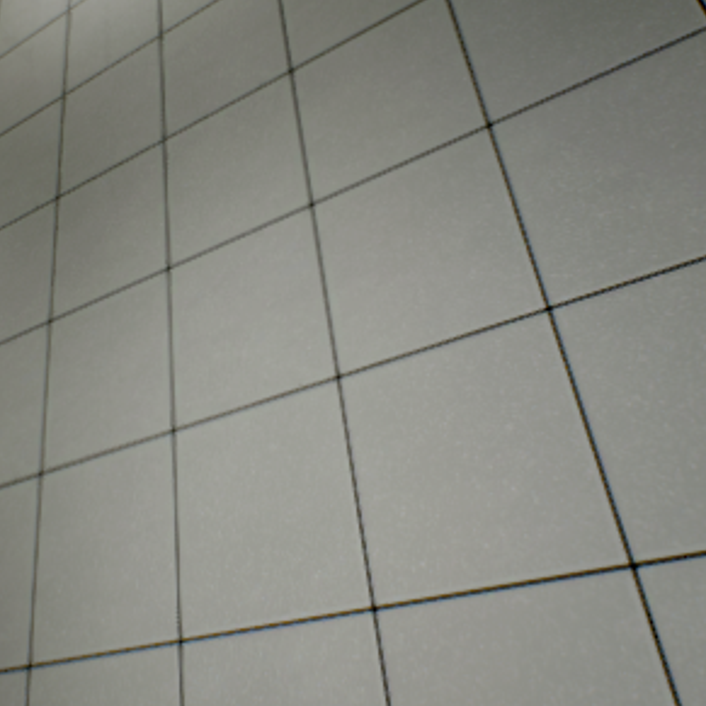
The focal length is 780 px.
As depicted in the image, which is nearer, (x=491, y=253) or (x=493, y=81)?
(x=491, y=253)

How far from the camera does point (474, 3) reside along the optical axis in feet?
6.62

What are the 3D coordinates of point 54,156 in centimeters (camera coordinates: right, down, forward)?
(-113, -74, 273)

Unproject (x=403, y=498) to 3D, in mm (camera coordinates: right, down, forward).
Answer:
(93, 292, 1721)

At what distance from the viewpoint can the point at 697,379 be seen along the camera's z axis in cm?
153

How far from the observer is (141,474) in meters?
2.07

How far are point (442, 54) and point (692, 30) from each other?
581 mm

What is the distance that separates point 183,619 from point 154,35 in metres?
1.98

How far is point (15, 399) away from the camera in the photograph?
7.90ft

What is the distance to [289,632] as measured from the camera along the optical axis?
175cm

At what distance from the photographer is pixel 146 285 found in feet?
7.49

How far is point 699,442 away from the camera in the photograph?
1.50m

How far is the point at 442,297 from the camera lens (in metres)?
1.81

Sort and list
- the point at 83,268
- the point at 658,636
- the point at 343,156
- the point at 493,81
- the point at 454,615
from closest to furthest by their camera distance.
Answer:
1. the point at 658,636
2. the point at 454,615
3. the point at 493,81
4. the point at 343,156
5. the point at 83,268

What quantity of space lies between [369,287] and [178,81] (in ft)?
3.83

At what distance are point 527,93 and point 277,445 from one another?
3.38 feet

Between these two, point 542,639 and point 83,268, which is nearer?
point 542,639

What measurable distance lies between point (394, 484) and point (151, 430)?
0.73 m

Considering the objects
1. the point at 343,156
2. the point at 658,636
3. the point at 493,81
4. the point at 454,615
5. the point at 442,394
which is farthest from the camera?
the point at 343,156

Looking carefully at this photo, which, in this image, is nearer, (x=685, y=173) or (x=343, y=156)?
(x=685, y=173)

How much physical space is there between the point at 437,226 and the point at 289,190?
477mm

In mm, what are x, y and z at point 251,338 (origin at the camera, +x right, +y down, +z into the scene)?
(-276, -46, 2034)

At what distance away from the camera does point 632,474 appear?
1537mm
